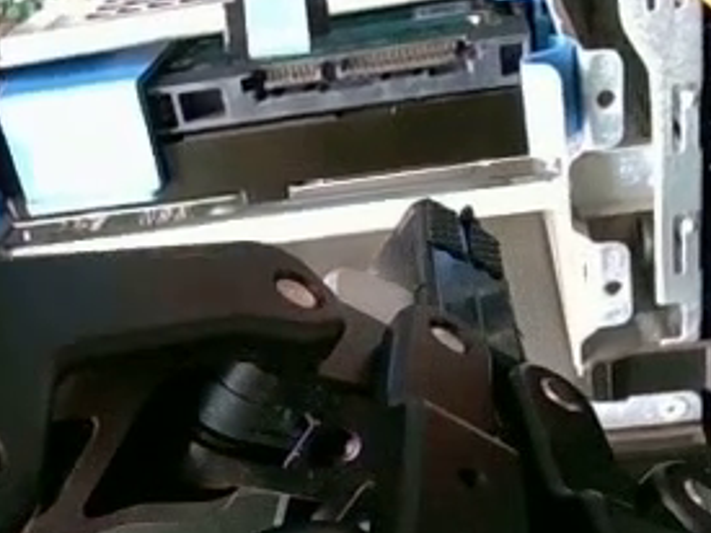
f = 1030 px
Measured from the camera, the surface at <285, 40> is 13.2 centimetres away.
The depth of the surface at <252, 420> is 11.1 centimetres.
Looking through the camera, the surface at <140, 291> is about 10.2 centimetres away.
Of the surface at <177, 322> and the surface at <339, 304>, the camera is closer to the surface at <177, 322>.
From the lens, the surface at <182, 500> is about 10.7 centimetres away.
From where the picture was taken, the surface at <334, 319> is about 11.9 centimetres away.
